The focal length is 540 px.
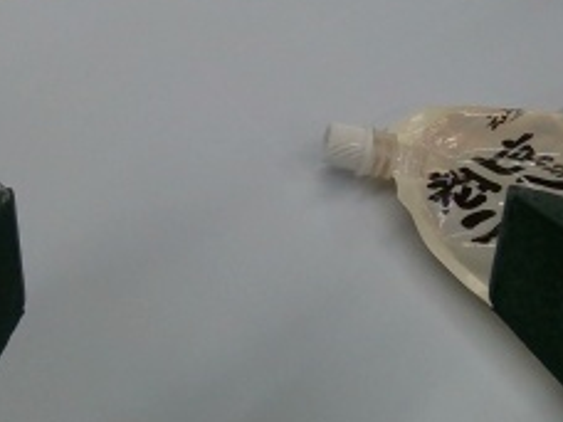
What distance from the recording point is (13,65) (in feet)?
0.95

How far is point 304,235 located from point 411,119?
74 mm

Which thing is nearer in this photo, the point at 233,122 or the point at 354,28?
the point at 233,122

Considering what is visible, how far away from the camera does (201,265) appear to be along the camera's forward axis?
20.2cm

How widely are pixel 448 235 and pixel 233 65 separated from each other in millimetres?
146

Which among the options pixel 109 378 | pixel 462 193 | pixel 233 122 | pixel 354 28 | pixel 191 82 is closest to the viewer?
pixel 109 378

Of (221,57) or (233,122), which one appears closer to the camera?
(233,122)

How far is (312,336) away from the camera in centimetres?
18.4

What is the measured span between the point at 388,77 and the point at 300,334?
0.14 metres

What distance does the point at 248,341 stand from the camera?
0.18 meters

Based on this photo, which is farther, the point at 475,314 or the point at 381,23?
the point at 381,23

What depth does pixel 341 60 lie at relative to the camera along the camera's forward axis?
0.28m

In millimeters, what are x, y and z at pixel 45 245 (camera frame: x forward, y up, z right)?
(208, -14, -96)

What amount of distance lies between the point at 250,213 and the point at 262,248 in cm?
1.8

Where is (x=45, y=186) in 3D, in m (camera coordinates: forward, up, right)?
(0.228, 0.011, -0.106)

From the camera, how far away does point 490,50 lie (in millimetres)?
283

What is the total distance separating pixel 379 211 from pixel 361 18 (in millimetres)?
140

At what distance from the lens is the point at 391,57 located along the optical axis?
0.28m

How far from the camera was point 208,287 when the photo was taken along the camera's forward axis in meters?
0.20

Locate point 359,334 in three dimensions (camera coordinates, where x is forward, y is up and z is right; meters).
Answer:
(0.185, -0.040, 0.025)

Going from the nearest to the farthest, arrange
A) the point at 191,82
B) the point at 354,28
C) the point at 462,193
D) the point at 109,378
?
the point at 109,378 → the point at 462,193 → the point at 191,82 → the point at 354,28

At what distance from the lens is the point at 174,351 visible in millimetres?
180

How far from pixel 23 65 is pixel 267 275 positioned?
0.20 meters
